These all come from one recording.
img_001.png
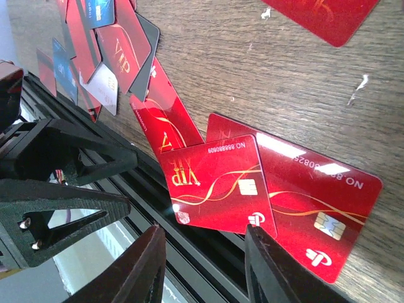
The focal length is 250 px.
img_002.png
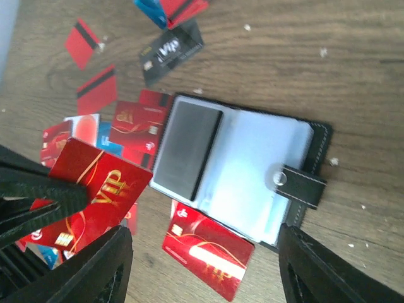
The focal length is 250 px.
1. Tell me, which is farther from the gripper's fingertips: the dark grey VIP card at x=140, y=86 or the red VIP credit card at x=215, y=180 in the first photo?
the dark grey VIP card
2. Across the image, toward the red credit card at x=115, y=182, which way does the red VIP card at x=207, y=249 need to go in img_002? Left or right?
left
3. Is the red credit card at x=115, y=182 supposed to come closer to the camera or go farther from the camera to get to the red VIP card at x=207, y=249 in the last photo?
farther
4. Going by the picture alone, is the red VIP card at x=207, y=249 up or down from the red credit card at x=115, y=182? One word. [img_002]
down
